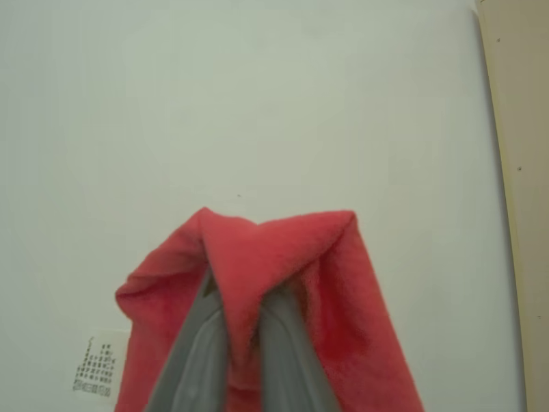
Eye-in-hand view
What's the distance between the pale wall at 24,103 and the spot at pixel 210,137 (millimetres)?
258 mm

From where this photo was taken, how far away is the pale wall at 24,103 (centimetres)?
44.9 cm

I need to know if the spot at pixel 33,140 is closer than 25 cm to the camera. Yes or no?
no

